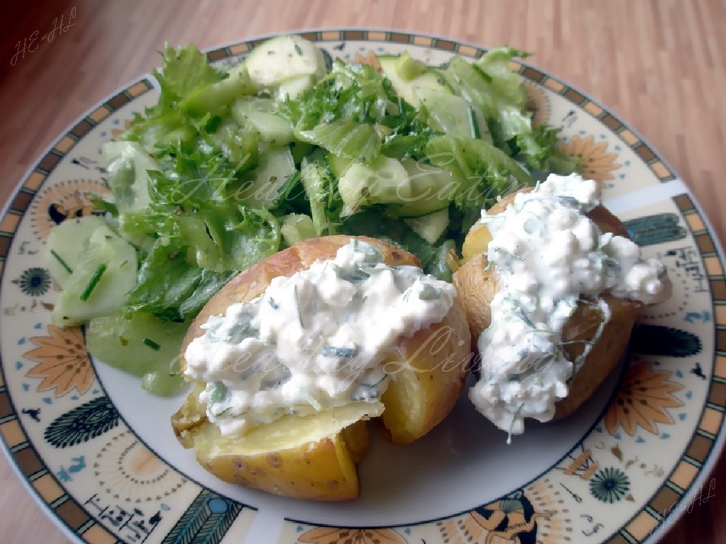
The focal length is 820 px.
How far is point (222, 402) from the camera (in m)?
0.25
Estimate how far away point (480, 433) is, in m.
0.29
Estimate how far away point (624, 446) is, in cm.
28.4
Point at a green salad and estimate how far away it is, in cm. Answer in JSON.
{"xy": [286, 180], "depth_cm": 33.1}
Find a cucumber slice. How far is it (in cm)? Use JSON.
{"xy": [140, 348], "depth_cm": 30.2}
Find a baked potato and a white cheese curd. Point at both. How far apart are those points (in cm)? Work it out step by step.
Baked potato: at (330, 429), depth ~ 25.0 cm
White cheese curd: at (313, 338), depth ~ 24.8 cm
Gap in the image plane ~ 2.9 cm
Depth gap = 25.0 - 24.8 = 0.2 cm
Total distance = sqrt(gap in the image plane**2 + depth gap**2) = sqrt(2.9**2 + 0.2**2) = 2.9 cm
